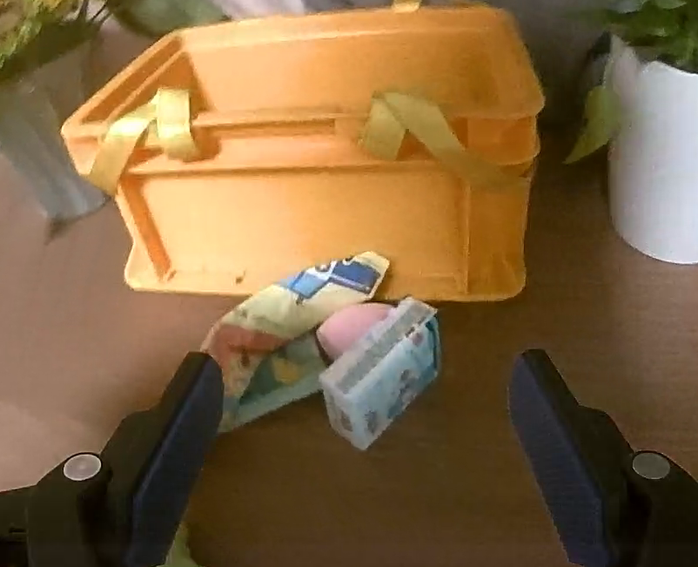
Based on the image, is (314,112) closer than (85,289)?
Yes

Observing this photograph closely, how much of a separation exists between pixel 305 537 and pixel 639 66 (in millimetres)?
317

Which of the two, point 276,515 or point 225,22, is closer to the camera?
point 276,515

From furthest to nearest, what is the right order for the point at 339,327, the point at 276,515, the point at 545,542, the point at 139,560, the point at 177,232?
the point at 177,232 → the point at 339,327 → the point at 276,515 → the point at 545,542 → the point at 139,560

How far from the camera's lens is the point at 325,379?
256 mm

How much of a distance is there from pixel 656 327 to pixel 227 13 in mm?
451

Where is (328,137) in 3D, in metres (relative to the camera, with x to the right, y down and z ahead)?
(-0.011, -0.076, 0.272)

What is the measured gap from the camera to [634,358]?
0.29 metres

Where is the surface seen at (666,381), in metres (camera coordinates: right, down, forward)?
(0.188, 0.064, 0.278)

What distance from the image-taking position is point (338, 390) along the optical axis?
0.822 feet

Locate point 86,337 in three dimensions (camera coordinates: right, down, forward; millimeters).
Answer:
(-193, 44, 362)

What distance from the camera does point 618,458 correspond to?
0.257ft

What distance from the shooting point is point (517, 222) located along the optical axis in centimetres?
31.9

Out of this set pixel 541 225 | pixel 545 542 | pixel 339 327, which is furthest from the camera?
pixel 541 225

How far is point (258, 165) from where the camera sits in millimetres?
285

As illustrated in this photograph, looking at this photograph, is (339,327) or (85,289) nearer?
(339,327)

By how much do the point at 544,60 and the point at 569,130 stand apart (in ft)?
0.28

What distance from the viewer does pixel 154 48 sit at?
38.6 cm

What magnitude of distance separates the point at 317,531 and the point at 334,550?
0.045ft

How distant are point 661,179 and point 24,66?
0.47m

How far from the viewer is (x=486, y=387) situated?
0.30 m

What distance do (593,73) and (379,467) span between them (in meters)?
0.36

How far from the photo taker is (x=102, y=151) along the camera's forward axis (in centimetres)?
28.7
